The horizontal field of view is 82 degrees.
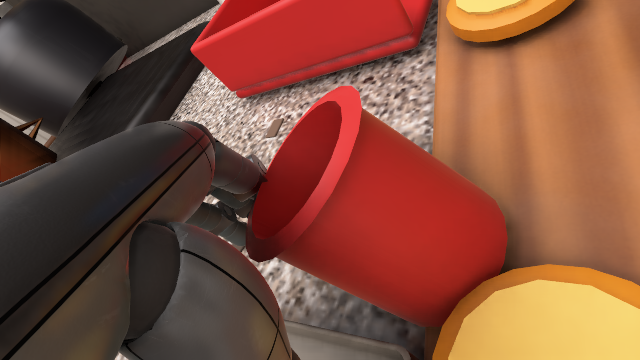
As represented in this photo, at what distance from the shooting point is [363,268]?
0.146 meters

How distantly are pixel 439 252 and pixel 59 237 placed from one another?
128 millimetres

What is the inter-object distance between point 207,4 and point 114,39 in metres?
0.268

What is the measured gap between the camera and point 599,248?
0.514 feet

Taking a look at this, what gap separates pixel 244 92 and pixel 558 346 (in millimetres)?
431

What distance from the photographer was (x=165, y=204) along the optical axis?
0.095 meters

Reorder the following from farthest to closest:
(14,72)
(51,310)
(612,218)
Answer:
(14,72) → (612,218) → (51,310)

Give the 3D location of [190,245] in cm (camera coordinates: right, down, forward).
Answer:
(-3.0, 1.5, 8.7)

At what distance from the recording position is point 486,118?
9.04 inches

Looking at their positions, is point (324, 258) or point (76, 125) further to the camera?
point (76, 125)

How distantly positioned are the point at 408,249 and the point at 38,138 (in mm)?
1824

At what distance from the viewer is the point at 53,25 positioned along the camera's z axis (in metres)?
0.870

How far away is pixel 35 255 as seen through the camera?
6.1 centimetres

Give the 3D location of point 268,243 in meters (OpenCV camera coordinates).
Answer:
(-0.020, 0.025, 0.145)

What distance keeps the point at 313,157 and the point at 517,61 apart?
0.153 metres

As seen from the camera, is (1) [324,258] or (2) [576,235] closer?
(1) [324,258]

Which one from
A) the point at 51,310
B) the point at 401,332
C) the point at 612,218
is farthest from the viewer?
the point at 401,332

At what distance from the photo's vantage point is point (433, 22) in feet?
1.158

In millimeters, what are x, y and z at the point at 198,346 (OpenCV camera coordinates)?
(-27, 38, 84)

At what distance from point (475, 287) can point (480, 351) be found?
0.030 meters

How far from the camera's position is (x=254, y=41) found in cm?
39.3

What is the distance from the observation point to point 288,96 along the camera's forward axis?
43.8 centimetres

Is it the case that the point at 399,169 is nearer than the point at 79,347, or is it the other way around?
the point at 79,347
